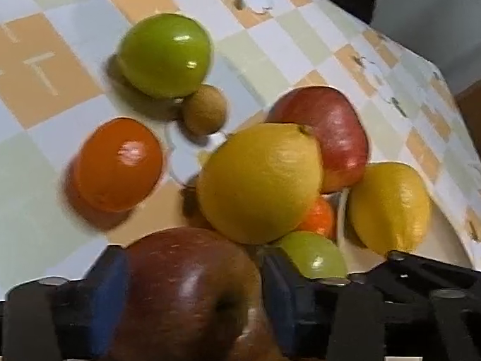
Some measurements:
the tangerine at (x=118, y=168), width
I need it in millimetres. 41 millimetres
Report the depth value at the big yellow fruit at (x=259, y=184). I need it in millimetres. 233 millimetres
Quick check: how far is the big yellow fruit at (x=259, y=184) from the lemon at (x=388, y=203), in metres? 0.116 metres
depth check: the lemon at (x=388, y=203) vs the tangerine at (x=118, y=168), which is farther The lemon
